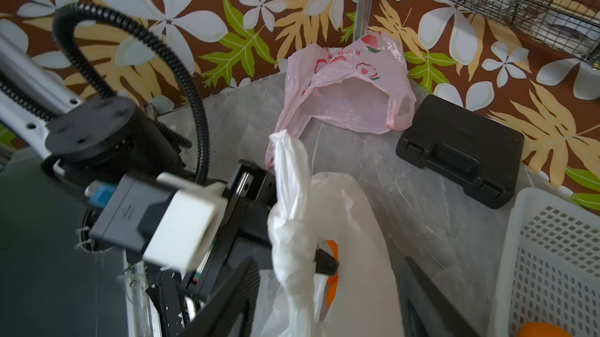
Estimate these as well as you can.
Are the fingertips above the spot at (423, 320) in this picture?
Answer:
Yes.
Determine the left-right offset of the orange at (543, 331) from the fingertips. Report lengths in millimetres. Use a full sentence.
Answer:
Compared with the fingertips, the orange at (543, 331) sits off to the side by 298 millimetres right.
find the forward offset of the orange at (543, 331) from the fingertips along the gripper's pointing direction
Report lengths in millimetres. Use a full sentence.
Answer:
Along the gripper's pointing direction, the orange at (543, 331) lies ahead of the fingertips by 112 millimetres.
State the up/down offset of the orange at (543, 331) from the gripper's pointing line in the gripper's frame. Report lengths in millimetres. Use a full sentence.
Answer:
To bring the jaws onto the orange at (543, 331) vertically in the wrist view, the gripper should travel 276 millimetres down.
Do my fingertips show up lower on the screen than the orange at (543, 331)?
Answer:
No.
